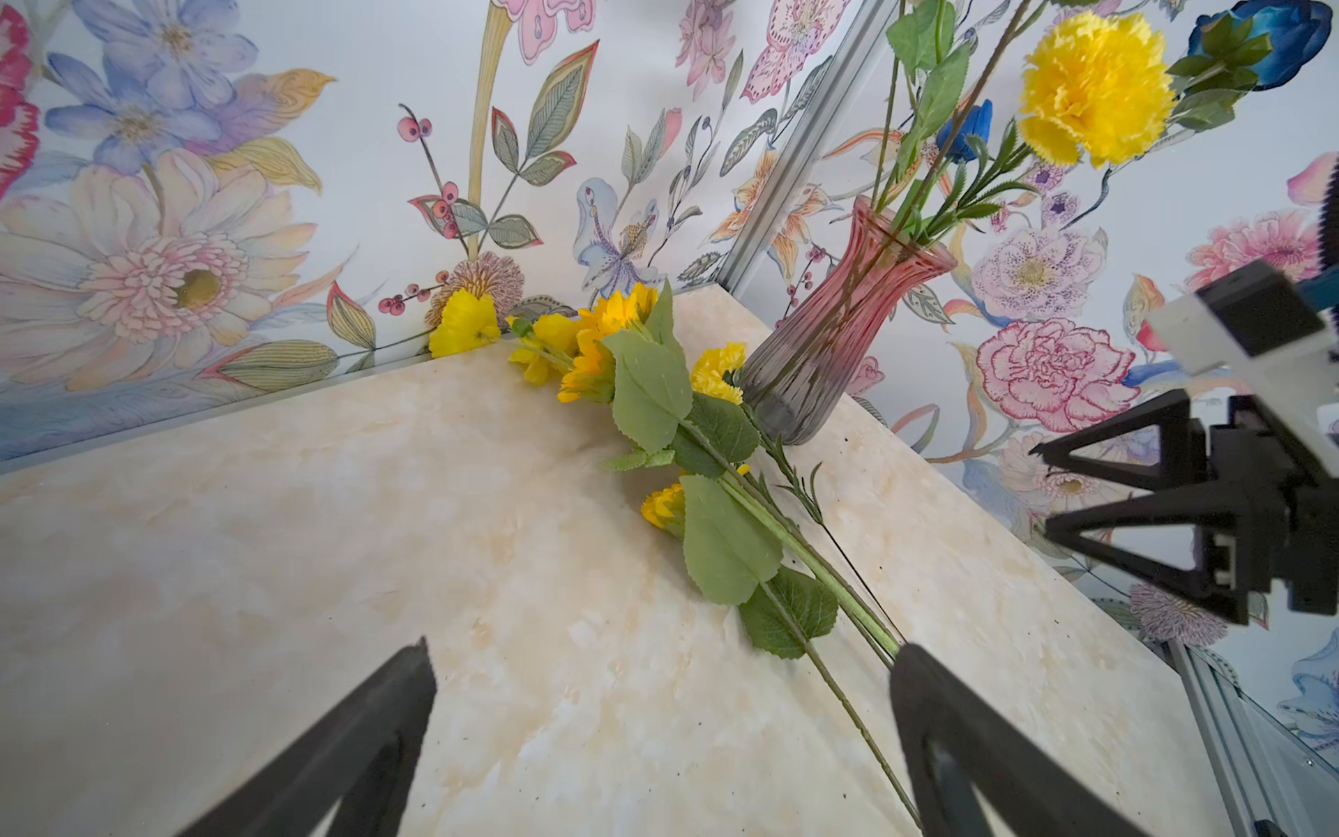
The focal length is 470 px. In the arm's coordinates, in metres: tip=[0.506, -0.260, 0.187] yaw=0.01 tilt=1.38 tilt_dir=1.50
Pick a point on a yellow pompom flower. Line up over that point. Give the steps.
Yellow pompom flower: pixel (1094, 87)
Going straight down, the gripper lands: below the image
Error right in the image ~ 0.154 m
Error up in the image ~ 0.213 m
Image right, in the arm's axes = (cos(yaw), sin(yaw)) = (cos(0.01), sin(0.01)) = (1.000, 0.010)
Image up, in the arm's axes = (-sin(yaw), cos(yaw)) = (-0.010, 1.000)
Move = error right * image right + error up * image up = 0.154 * (1.000, 0.010) + 0.213 * (-0.010, 1.000) = (0.152, 0.215) m
Target = tip + move = (0.506, -0.260) + (0.152, 0.215) = (0.658, -0.045) m
Distance to move = sqrt(0.152**2 + 0.215**2) = 0.263 m
Already lined up (within 0.02 m)? 0.263 >= 0.02, so no
